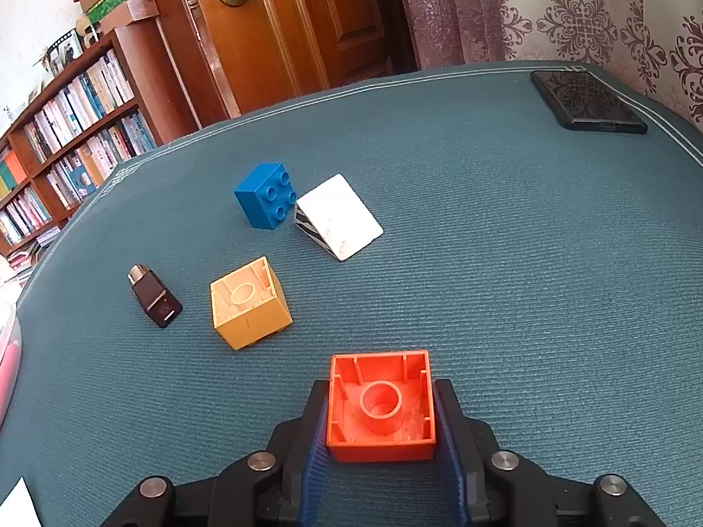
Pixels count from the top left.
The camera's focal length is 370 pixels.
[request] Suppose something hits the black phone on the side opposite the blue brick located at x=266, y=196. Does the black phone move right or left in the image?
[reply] left
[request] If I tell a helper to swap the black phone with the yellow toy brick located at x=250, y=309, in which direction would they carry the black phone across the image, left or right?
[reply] left
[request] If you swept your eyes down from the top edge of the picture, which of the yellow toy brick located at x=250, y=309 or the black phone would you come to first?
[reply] the black phone
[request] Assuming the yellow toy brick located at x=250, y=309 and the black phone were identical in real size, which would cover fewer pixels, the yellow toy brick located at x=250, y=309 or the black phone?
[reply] the black phone
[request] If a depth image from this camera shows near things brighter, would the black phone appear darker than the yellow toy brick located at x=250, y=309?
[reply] yes
